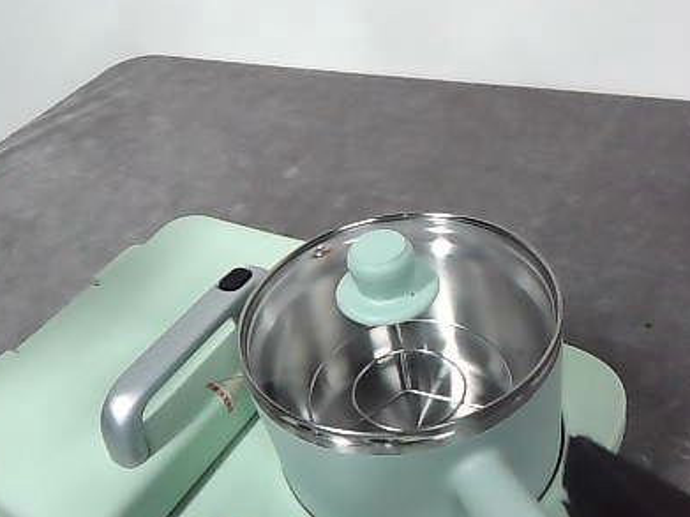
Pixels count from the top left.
Seen from the wrist camera, the steamer at (401, 383) is offset from the fingertips by 66 mm to the right.
The forward offset of the steamer at (401, 383) from the gripper's fingertips along the tool axis is 262 mm.
